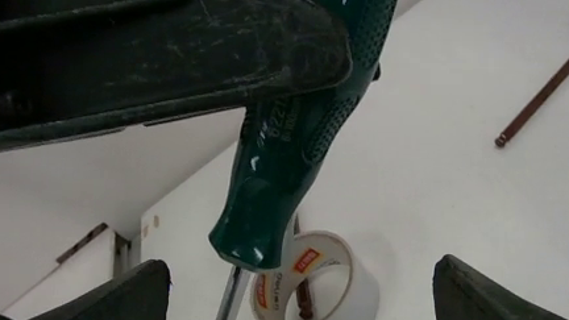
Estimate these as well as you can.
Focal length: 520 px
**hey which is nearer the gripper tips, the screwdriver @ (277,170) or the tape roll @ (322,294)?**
the screwdriver

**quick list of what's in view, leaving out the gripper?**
Screwdriver, tape roll, brownish rods, white surface.

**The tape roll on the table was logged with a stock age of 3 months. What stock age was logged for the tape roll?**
The tape roll's logged stock age is 3 months.

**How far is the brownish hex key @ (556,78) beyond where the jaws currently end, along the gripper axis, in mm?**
270 mm

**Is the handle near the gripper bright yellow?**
No, it's dark green.

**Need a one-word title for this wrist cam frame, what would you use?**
Tools

